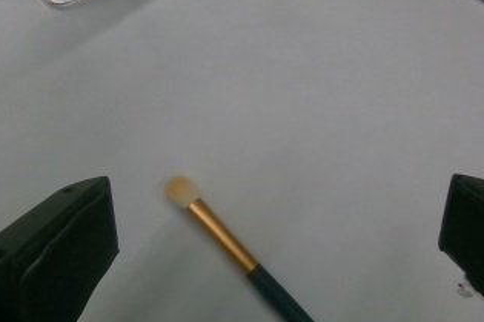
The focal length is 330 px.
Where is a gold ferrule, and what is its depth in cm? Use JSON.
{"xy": [200, 210], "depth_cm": 13.4}
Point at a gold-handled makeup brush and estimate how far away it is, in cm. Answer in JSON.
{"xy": [182, 192], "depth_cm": 13.6}
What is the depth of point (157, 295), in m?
0.124
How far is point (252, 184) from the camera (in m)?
0.147
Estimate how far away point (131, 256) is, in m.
0.128
